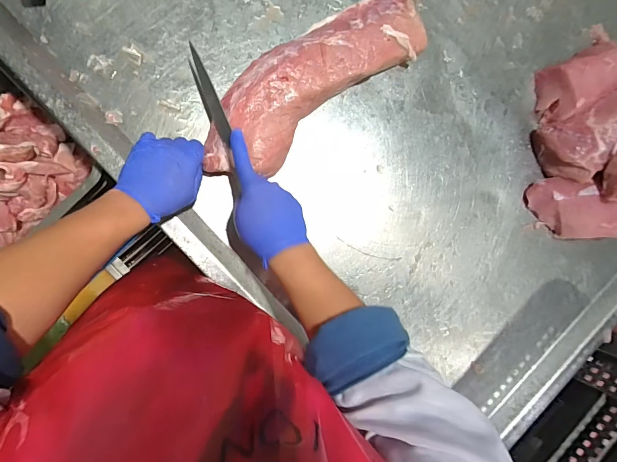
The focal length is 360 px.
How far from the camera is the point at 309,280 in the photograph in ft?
1.314

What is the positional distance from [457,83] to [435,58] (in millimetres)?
56

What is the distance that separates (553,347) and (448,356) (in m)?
0.199

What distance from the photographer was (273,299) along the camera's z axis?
1.799ft

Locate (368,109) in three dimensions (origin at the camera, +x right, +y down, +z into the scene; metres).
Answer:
(0.099, -0.202, 0.582)

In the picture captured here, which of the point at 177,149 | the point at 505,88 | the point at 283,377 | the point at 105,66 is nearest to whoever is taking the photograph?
the point at 283,377

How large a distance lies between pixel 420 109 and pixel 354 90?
0.117 m

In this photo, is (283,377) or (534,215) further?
(534,215)

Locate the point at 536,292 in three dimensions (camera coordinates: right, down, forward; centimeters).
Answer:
(40.6, 10.7, 64.9)

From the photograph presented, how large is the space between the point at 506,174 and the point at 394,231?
231 mm

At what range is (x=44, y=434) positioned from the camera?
196mm

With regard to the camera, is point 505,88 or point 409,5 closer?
point 409,5

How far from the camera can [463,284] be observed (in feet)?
2.052

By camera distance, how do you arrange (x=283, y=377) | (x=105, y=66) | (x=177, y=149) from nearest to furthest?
(x=283, y=377)
(x=177, y=149)
(x=105, y=66)

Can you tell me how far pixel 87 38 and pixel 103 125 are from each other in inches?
5.16

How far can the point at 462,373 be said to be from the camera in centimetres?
63.3

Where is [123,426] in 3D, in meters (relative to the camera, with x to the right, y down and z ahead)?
(-0.114, 0.120, 0.225)

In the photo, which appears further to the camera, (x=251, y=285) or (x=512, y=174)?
(x=512, y=174)

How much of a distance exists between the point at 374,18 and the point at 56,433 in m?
0.600

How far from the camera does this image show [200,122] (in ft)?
1.738

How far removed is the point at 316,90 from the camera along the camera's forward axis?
523 mm

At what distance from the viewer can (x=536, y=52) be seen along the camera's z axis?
2.079 ft

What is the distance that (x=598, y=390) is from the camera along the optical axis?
61.2 cm
